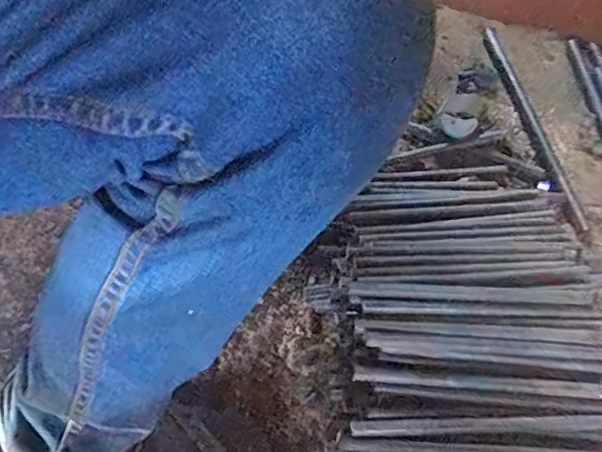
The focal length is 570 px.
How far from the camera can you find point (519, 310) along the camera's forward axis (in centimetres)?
47.0

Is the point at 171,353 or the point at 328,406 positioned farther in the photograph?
the point at 328,406

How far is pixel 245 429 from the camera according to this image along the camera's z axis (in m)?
0.529

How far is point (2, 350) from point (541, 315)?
1.675 ft

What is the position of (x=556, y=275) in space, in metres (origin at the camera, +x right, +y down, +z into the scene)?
(0.225, 0.044, 0.499)

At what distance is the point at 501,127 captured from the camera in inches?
27.64

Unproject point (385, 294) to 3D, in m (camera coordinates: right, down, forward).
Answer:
(0.071, 0.057, 0.476)

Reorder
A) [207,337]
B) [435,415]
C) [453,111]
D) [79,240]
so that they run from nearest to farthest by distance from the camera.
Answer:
1. [79,240]
2. [207,337]
3. [435,415]
4. [453,111]

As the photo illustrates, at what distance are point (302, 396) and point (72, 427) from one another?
22.6cm

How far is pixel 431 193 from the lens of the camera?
63.1 centimetres

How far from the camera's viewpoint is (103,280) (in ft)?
0.899

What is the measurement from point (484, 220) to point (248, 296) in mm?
358

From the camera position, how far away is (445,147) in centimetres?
68.8

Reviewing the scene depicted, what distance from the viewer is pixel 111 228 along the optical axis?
25.4cm

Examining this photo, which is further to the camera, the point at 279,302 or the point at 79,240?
the point at 279,302

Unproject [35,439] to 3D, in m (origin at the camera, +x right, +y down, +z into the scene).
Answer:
(-0.183, 0.147, 0.397)

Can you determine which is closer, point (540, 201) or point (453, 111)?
point (540, 201)

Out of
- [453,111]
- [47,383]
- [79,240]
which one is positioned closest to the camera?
[79,240]

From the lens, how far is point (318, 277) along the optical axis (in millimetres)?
604

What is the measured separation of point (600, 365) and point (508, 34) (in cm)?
49.4

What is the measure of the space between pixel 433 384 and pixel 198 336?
0.229m

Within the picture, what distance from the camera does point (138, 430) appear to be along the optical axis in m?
0.400

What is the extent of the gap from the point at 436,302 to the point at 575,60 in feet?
1.507
